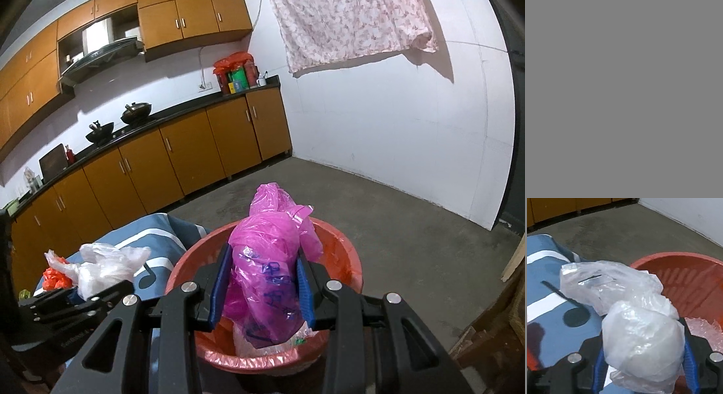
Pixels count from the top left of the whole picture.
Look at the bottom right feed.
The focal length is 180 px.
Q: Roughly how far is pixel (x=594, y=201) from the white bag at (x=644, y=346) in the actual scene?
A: 1799 mm
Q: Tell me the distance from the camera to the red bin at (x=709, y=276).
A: 365 mm
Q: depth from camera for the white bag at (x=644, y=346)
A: 86 mm
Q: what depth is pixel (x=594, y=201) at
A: 1594 mm
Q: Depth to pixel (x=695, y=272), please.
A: 373 mm
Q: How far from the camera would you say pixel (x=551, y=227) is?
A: 1483 mm
